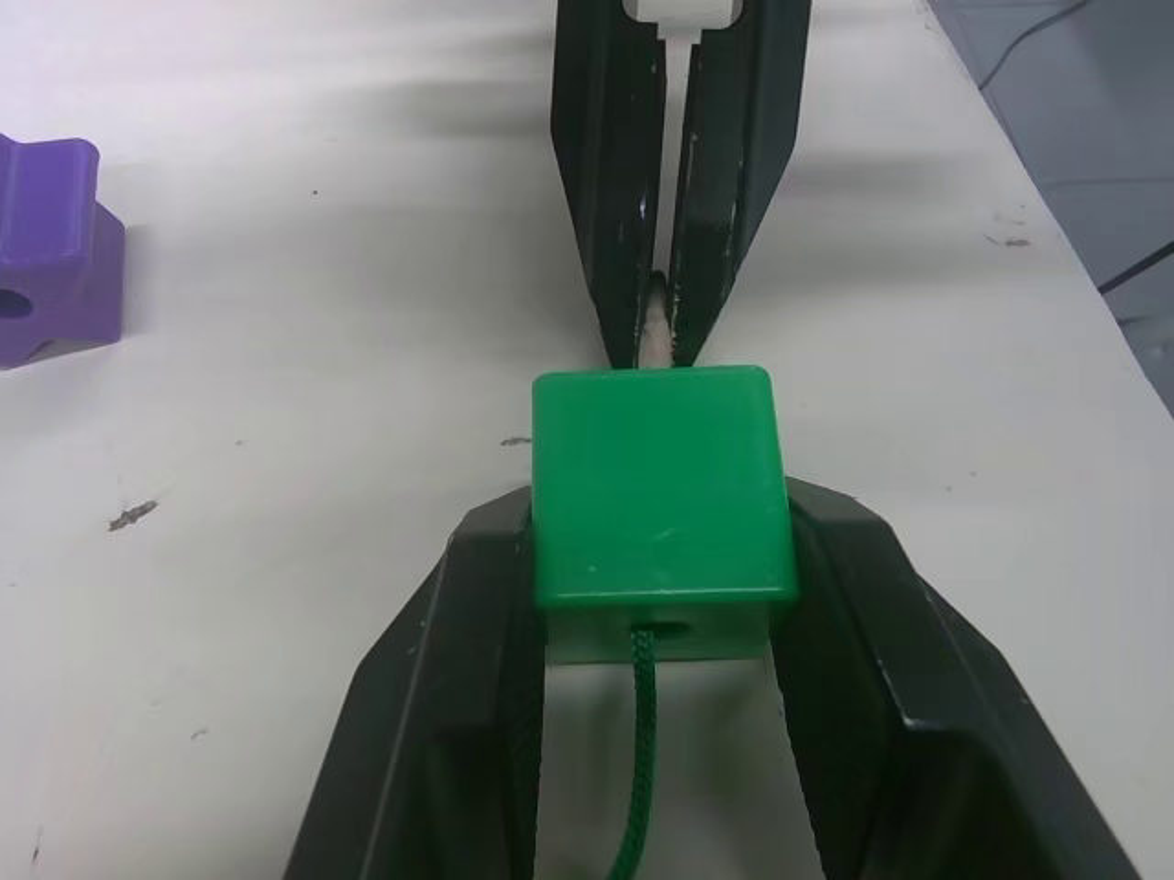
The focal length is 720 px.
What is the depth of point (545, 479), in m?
0.08
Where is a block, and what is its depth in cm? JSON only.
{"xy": [659, 488], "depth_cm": 8.0}
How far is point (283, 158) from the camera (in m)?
0.15
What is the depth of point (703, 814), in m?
0.08
